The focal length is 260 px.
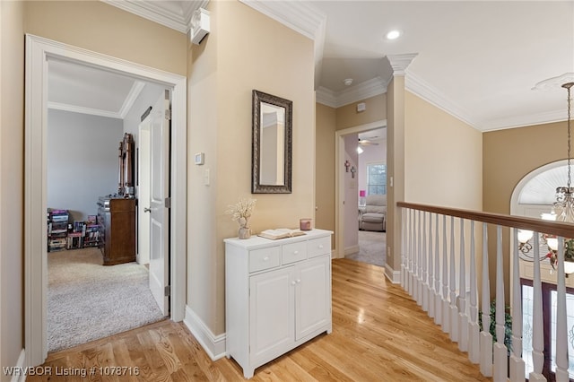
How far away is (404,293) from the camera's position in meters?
2.87

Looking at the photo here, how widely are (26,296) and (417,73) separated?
14.6 ft

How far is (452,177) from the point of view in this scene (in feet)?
14.8

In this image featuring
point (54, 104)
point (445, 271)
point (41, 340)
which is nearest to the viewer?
point (41, 340)

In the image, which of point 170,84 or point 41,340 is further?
point 170,84

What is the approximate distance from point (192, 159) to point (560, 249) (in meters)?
2.30

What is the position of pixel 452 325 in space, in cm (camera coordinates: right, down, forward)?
(127, 103, 197)

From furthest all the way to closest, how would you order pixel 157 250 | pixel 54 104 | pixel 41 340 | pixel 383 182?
pixel 383 182 → pixel 54 104 → pixel 157 250 → pixel 41 340

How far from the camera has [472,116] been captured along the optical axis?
17.1ft

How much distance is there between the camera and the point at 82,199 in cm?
506

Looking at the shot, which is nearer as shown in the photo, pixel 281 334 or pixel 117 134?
pixel 281 334

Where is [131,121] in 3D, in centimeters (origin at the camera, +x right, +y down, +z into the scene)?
(-275, -123, 455)

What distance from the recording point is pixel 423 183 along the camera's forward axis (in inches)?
144

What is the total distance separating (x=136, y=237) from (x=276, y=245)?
10.4ft

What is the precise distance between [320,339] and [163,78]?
243 centimetres

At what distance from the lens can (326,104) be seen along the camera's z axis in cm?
420

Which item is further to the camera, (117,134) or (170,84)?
(117,134)

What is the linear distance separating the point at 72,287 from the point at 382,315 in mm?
3362

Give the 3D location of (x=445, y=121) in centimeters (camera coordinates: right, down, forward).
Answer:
(270, -119, 438)

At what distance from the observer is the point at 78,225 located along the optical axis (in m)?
4.86

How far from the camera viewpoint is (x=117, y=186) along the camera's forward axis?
517 centimetres

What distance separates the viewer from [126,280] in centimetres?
316

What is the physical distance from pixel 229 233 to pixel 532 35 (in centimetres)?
360
